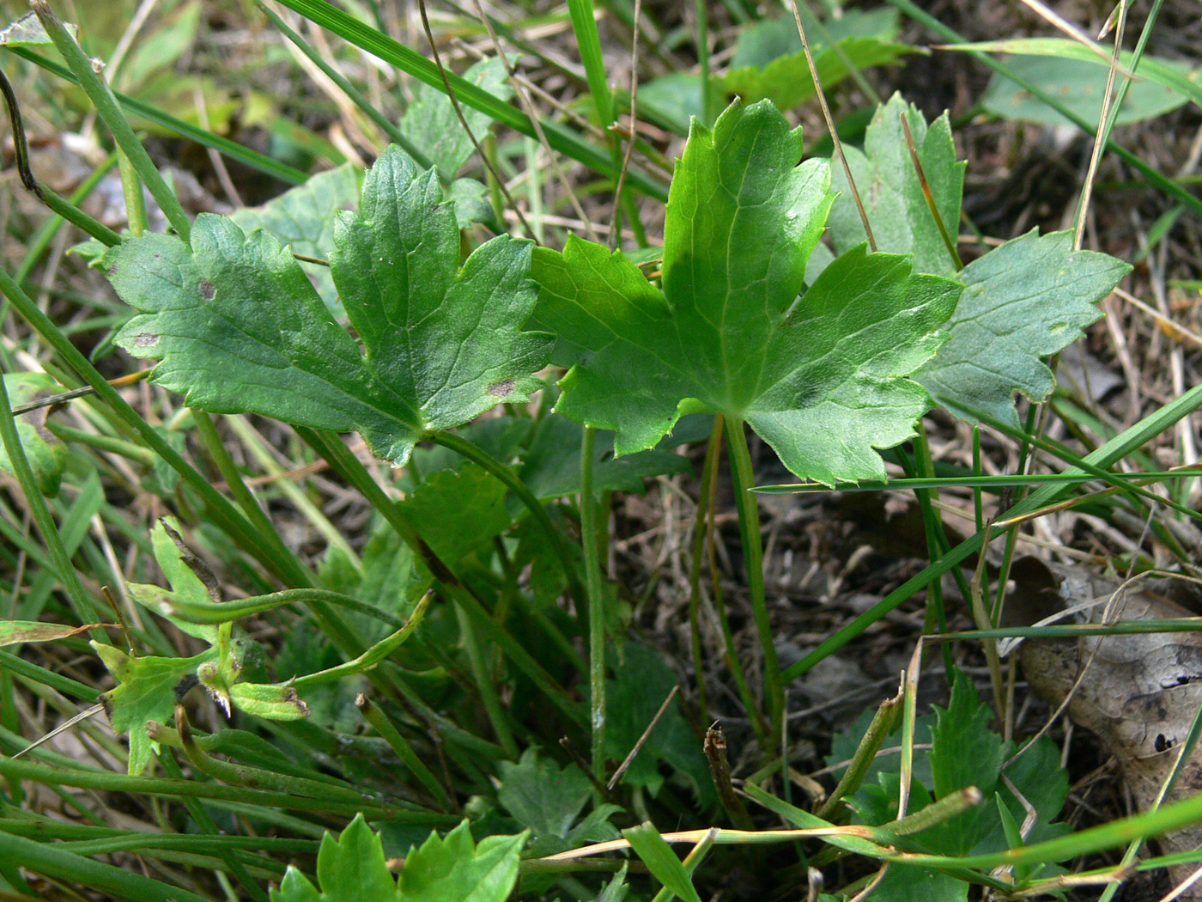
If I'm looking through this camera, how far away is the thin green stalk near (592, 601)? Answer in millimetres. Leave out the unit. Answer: 172
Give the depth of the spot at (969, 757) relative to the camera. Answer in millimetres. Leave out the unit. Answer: 170
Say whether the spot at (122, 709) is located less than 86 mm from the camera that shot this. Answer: no
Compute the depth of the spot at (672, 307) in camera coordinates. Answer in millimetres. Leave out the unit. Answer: 162
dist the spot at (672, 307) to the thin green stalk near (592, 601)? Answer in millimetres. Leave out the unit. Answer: 45
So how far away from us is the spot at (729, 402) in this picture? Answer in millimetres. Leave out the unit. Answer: 166
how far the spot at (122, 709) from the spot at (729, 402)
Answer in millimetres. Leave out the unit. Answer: 91
